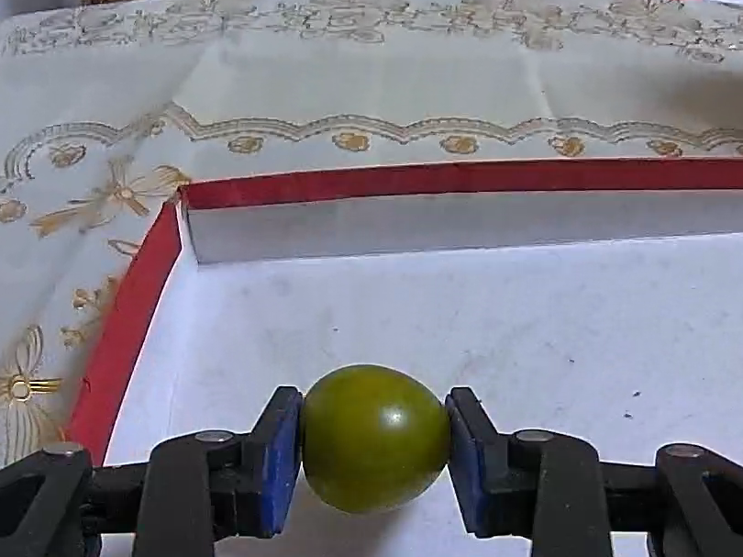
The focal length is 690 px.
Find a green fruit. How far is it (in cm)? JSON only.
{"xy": [377, 433], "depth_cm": 13.0}
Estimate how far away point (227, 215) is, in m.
0.241
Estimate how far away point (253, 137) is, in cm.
33.9
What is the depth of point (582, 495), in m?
0.083
